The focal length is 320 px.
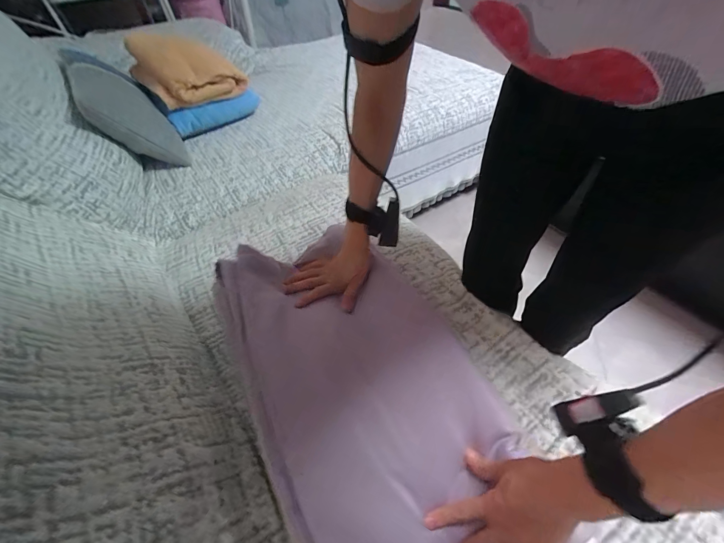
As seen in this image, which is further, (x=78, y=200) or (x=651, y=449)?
(x=78, y=200)

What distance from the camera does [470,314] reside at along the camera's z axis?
20.60 inches

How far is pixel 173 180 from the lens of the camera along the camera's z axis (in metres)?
0.883

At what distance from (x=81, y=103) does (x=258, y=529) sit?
3.373ft

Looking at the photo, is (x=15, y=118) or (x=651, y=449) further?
(x=15, y=118)

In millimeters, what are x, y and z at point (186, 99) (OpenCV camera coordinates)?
(-511, -503, 921)

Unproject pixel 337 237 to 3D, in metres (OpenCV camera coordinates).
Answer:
(-0.044, -0.060, 0.560)

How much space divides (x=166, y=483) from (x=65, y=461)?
0.280ft

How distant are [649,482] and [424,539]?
0.212 m

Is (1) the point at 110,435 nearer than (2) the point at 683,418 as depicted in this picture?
No

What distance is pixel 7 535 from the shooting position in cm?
21.0

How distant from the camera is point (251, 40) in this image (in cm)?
168.7

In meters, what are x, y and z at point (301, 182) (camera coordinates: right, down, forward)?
(-0.173, -0.253, 0.900)

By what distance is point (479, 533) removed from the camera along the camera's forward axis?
32.5 centimetres

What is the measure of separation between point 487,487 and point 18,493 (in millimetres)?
418

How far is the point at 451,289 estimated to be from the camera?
0.563 m

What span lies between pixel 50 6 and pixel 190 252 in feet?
5.093

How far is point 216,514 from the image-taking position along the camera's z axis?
32.2 centimetres

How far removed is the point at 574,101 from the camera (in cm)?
47.0

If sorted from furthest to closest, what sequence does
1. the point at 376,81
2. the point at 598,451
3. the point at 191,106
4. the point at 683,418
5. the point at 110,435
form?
the point at 191,106 > the point at 376,81 > the point at 110,435 > the point at 598,451 > the point at 683,418

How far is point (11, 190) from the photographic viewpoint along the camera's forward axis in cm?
54.3

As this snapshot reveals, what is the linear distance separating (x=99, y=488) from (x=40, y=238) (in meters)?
0.422

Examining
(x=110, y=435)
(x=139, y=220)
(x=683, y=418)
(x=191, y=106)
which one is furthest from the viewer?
(x=191, y=106)
